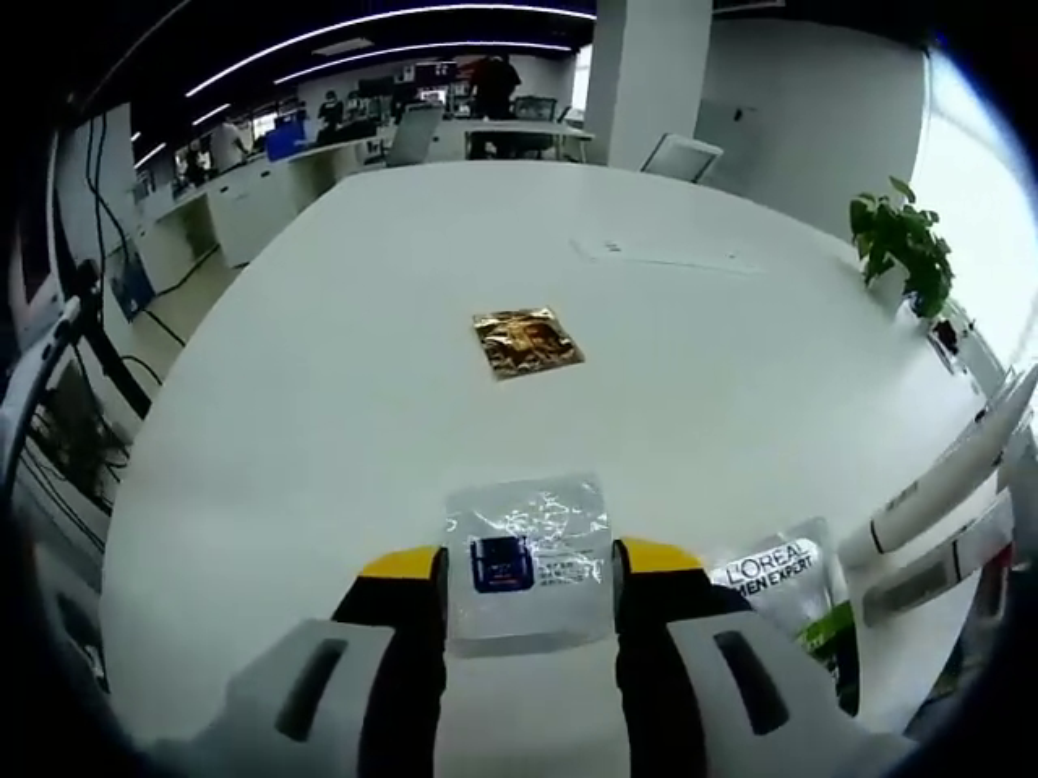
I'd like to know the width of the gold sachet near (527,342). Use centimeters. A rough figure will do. 6 cm
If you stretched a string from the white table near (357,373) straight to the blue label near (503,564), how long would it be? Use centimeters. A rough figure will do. 17 cm
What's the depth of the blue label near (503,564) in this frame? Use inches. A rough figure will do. 4 in
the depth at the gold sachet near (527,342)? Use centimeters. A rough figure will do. 24 cm
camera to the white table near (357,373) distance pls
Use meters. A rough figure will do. 0.22 m
